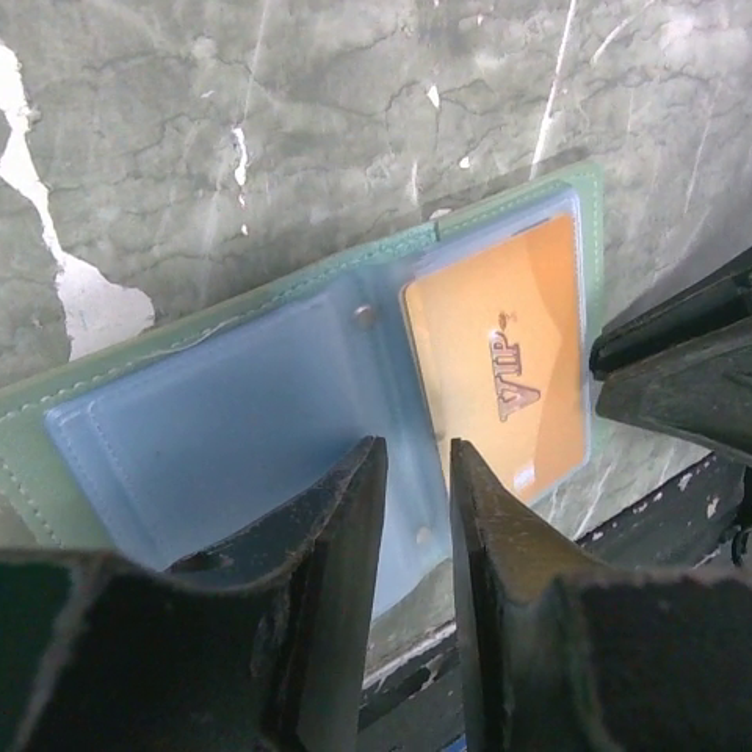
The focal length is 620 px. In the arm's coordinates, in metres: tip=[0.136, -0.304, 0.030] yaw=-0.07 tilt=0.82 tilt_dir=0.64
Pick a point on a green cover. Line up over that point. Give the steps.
Green cover: pixel (5, 422)
Spot straight below the gripper: (411, 436)
Error right in the picture ≈ -0.083 m
Error up in the picture ≈ 0.025 m
Picture right, in the arm's axes = (cos(yaw), sin(yaw)) = (cos(-0.07), sin(-0.07)) = (0.998, -0.070)
Picture up, in the arm's axes = (-sin(yaw), cos(yaw)) = (0.070, 0.998)
Move = error right × picture right + error up × picture up = -0.083 × (0.998, -0.070) + 0.025 × (0.070, 0.998) = (-0.081, 0.031) m
Target = tip + move = (0.136, -0.304) + (-0.081, 0.031) = (0.055, -0.273) m
Distance to move = √((-0.081)² + 0.031²) = 0.087 m
Lined up before moving (within 0.02 m)? 0.087 ≥ 0.02, so no
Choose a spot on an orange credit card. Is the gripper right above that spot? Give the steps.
Orange credit card: pixel (495, 317)
Spot straight below the gripper: (411, 436)
Error right in the picture ≈ 0.026 m
Error up in the picture ≈ 0.028 m
Picture right, in the arm's axes = (cos(yaw), sin(yaw)) = (cos(-0.07), sin(-0.07)) = (0.998, -0.070)
Picture up, in the arm's axes = (-sin(yaw), cos(yaw)) = (0.070, 0.998)
Move = error right × picture right + error up × picture up = 0.026 × (0.998, -0.070) + 0.028 × (0.070, 0.998) = (0.028, 0.026) m
Target = tip + move = (0.136, -0.304) + (0.028, 0.026) = (0.164, -0.278) m
Distance to move = √(0.028² + 0.026²) = 0.038 m
Lined up (within 0.02 m)? 0.038 ≥ 0.02, so no
